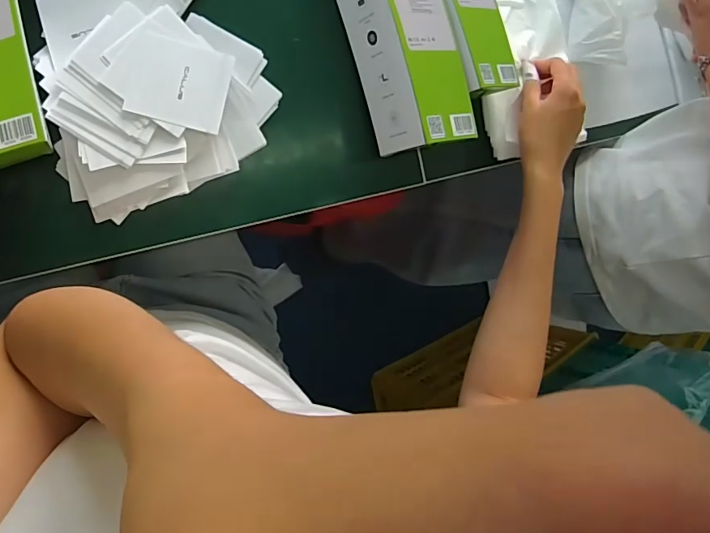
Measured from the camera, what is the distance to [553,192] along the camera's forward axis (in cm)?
44.5

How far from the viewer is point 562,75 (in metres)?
0.433

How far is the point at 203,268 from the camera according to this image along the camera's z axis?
50.6 cm

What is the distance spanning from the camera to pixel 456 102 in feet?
1.254

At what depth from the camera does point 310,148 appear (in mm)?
395

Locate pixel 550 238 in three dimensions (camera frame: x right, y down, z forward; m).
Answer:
(0.189, -0.023, 0.451)

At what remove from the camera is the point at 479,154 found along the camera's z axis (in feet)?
1.543

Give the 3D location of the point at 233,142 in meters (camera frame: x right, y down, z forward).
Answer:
(-0.085, -0.089, 0.343)

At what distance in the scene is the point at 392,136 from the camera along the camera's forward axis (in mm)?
388

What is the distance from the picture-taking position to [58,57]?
0.885 feet

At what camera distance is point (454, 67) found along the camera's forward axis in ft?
1.247

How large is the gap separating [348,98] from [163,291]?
26.5 cm

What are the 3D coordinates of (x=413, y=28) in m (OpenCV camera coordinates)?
(0.055, -0.179, 0.357)
